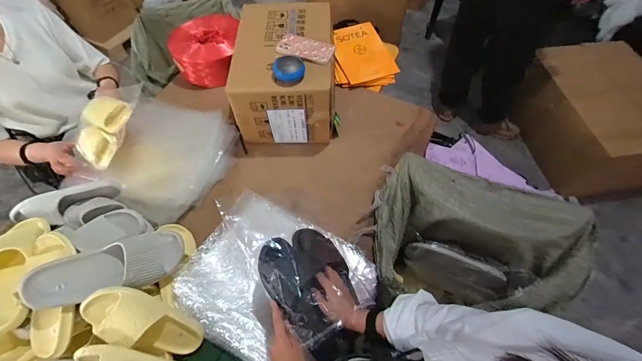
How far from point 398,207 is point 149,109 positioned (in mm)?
869

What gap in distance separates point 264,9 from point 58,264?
0.847m

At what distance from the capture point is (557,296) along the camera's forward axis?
30.08 inches

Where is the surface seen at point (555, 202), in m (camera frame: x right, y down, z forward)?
(0.610, 0.057, 0.812)

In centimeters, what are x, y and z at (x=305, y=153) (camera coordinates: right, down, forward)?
(-5.0, -8.5, 100.4)

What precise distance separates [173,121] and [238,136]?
0.795 feet

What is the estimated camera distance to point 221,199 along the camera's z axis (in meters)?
0.911

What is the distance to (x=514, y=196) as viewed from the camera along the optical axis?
828 mm

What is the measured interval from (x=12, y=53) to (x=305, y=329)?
1144mm

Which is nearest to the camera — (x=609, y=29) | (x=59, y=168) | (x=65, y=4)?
(x=59, y=168)

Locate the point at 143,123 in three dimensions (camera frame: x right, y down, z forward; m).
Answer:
(-0.590, -0.187, 1.037)

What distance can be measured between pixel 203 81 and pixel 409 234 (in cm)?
89.6

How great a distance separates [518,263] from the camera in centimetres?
79.1

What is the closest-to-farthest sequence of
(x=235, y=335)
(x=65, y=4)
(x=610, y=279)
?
(x=235, y=335), (x=610, y=279), (x=65, y=4)

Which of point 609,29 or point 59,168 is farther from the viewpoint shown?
point 609,29

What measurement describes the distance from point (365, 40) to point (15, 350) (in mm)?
1279

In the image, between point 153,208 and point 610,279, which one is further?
point 610,279

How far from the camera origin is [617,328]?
1.247 meters

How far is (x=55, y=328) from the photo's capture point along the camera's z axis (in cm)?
59.7

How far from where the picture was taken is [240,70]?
2.782 ft

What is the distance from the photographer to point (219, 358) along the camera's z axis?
694mm

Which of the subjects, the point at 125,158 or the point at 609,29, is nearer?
the point at 125,158

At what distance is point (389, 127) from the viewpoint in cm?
93.9
